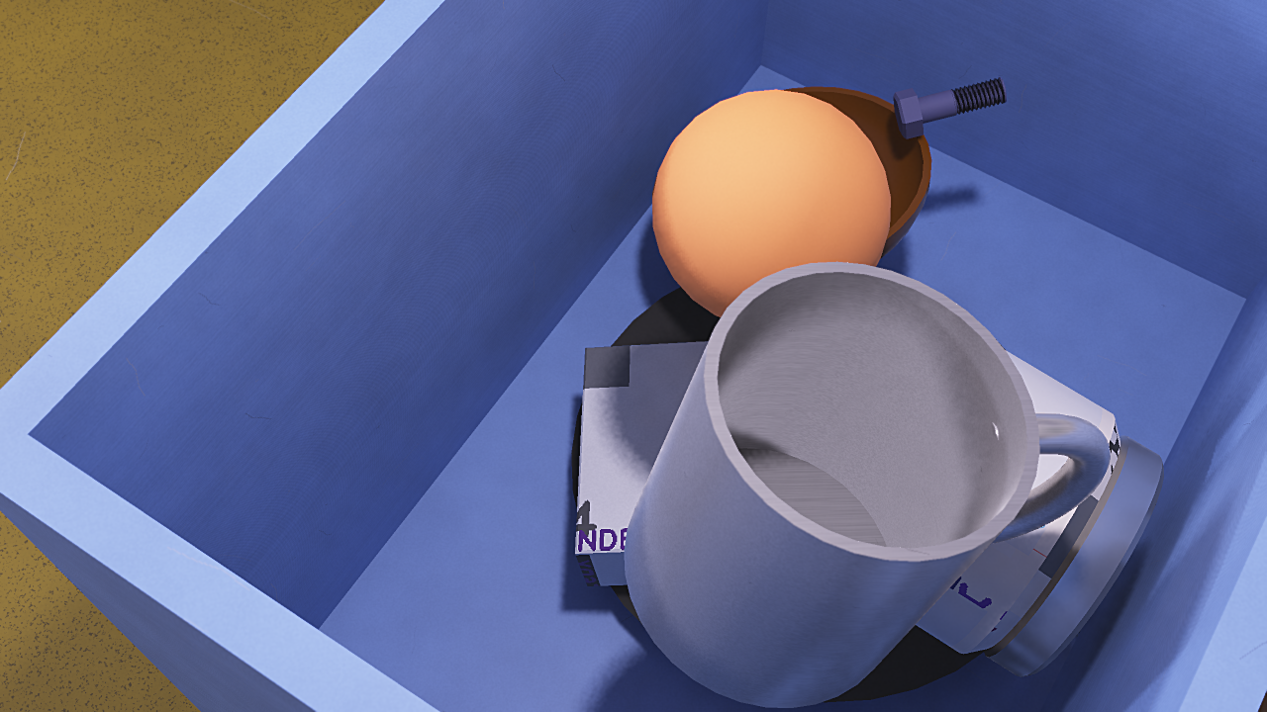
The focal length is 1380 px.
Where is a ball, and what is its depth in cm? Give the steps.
Pixel: (767, 195)
Opposite edges: (654, 230), (878, 157)
Size in pixels = √((878 - 654)² + (230 - 157)²) = 236 px
Real size ≈ 6.3 cm
Depth = focal length · real size / size in pixels = 1380 · 6.3 / 236 = 36.8 cm
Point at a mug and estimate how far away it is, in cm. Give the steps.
Pixel: (853, 455)
Opposite edges: (639, 618), (990, 334)
Size in pixels = √((990 - 639)² + (618 - 334)²) = 452 px
Real size ≈ 11.5 cm
Depth = focal length · real size / size in pixels = 1380 · 11.5 / 452 = 35.1 cm
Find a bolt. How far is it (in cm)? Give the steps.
Pixel: (943, 104)
Opposite edges: (895, 116), (1005, 89)
Size in pixels = √((1005 - 895)² + (116 - 89)²) = 113 px
Real size ≈ 4.1 cm
Depth = focal length · real size / size in pixels = 1380 · 4.1 / 113 = 50.1 cm
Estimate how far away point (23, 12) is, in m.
0.655
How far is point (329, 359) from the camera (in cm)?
40.7
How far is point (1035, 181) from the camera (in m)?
0.593
